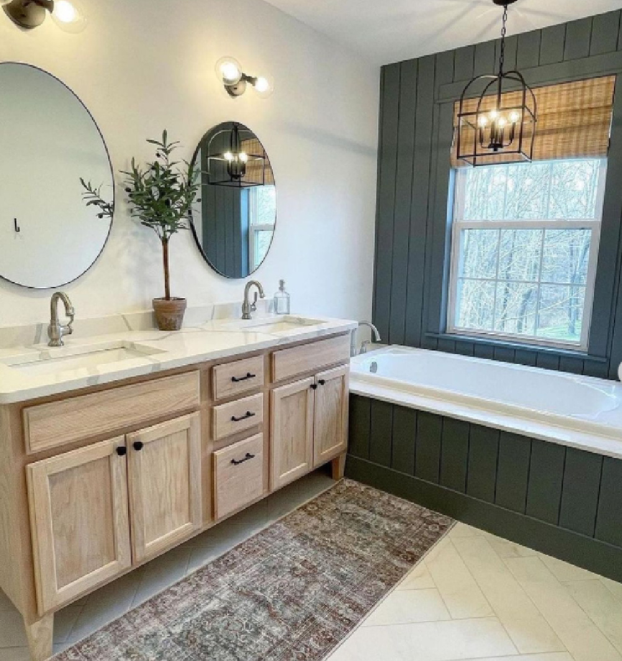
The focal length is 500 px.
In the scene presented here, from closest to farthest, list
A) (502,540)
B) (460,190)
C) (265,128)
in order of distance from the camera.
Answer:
1. (502,540)
2. (265,128)
3. (460,190)

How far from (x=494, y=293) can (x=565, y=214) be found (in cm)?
63

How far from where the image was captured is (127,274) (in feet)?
7.14

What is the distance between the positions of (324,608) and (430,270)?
7.70 feet

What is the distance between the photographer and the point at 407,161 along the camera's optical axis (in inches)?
137

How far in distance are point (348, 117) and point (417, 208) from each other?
768 mm

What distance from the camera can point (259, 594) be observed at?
1.83m

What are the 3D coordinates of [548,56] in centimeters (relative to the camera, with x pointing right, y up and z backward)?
(136, 157, -285)

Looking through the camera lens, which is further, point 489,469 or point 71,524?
point 489,469

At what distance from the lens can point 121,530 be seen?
1645 mm

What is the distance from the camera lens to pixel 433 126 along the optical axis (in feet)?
10.9

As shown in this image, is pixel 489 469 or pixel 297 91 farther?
pixel 297 91

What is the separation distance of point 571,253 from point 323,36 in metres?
1.97

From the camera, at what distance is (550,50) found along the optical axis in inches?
112

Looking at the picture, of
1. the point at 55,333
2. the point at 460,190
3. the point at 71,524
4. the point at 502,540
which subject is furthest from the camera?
the point at 460,190

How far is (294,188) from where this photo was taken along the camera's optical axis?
294 cm

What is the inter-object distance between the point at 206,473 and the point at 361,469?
3.39ft

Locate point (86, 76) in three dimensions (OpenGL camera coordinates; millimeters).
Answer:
(-883, 1001, -1959)

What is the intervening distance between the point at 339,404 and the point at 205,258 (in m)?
1.01

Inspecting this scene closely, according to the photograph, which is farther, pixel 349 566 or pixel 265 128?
pixel 265 128

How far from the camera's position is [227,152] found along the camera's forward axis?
2520mm

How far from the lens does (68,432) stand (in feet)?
4.82

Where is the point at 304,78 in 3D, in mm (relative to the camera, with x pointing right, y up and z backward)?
(-38, 1458, -2883)
